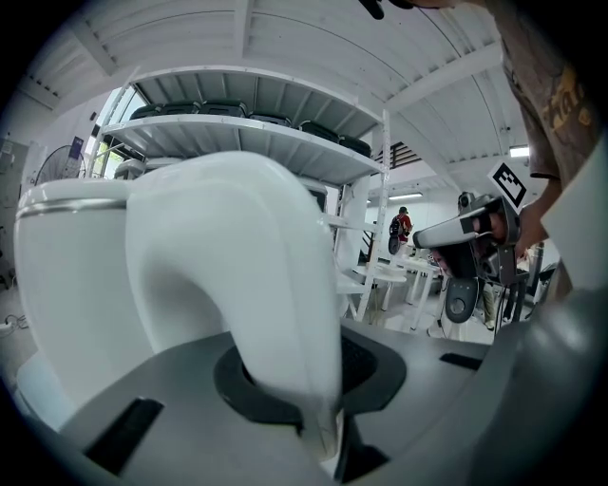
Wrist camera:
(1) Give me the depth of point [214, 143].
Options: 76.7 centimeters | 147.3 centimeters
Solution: 76.7 centimeters
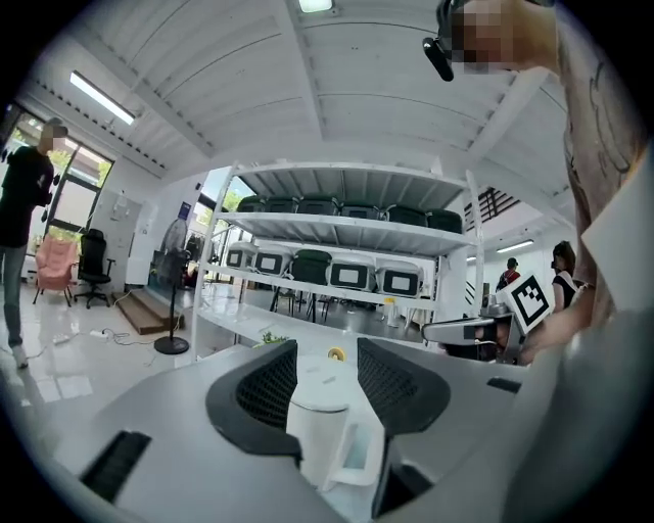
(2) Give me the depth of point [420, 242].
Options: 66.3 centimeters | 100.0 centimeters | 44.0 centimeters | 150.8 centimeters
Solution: 100.0 centimeters
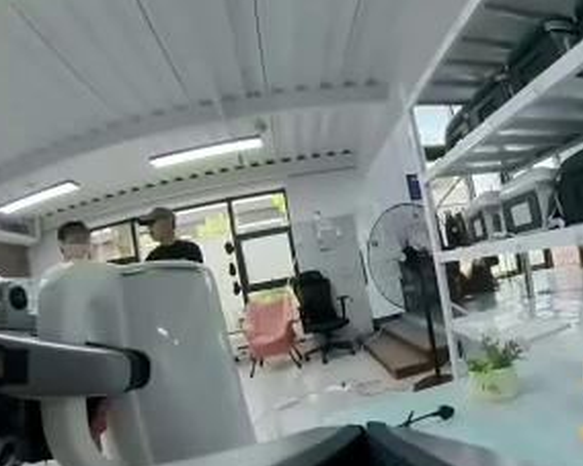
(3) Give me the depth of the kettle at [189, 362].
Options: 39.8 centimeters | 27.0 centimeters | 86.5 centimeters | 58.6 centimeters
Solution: 27.0 centimeters
